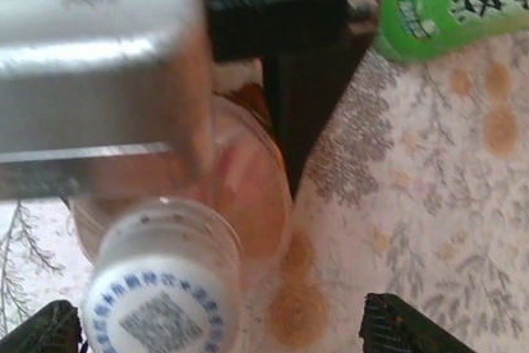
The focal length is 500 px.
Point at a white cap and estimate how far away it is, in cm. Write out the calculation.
Position in the image: (161, 302)
Opposite edges: (87, 290), (239, 290)
Apparent size = 239 − 87 = 152 px
Physical size ≈ 2.7 cm
Distance from the camera = focal length × physical size / apparent size = 500 × 2.7 / 152 = 8.9 cm
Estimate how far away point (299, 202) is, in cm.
32.5
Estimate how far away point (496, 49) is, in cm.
38.9
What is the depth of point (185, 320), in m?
0.088
